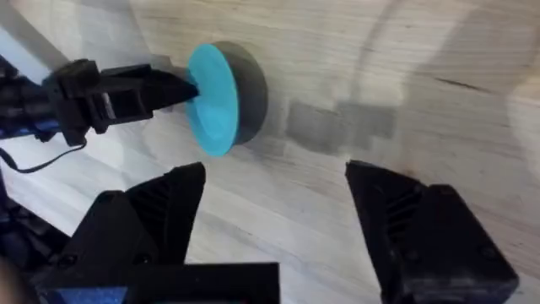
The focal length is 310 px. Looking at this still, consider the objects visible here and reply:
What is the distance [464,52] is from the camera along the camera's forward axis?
227 millimetres

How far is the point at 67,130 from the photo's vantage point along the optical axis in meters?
0.281

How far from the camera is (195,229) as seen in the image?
0.437m

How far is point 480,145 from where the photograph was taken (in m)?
0.240

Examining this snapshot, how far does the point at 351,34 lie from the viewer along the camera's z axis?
10.21 inches

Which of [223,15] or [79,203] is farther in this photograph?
[79,203]

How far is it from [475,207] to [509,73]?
0.109 metres

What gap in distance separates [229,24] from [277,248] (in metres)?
0.260

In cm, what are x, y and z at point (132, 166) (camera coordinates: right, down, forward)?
(-21.0, 2.9, 45.8)

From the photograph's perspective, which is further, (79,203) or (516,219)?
(79,203)

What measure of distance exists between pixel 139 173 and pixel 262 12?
0.985ft

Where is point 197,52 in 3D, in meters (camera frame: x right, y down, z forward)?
(-0.081, -0.100, 0.325)

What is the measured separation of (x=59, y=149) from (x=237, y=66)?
1.360 ft

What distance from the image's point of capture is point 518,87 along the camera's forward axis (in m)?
0.219

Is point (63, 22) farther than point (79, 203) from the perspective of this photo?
No

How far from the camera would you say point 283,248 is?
369 millimetres

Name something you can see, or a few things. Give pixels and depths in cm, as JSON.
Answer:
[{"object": "teal plate", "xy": [211, 96], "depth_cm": 33.3}]

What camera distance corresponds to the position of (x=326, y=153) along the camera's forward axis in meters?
0.304
